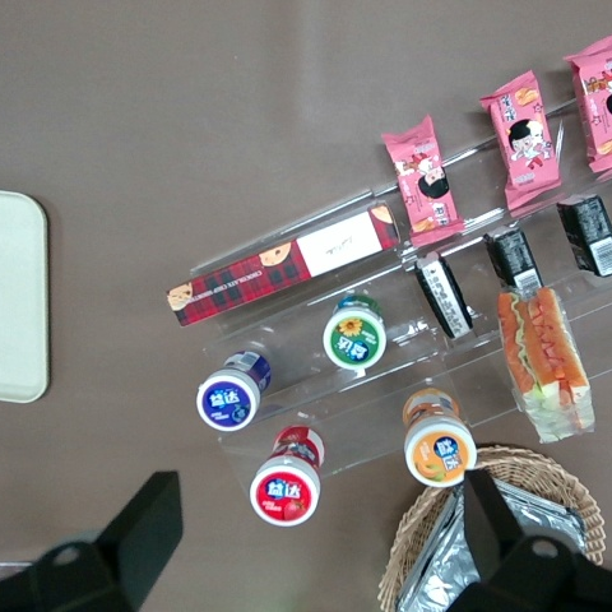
**Question:** Work out where to send the fingers, relative to themselves, to reach the cookie box seen at 282,265. Use cm.
**Answer:** left 6.5, up 5.1, forward 33.1

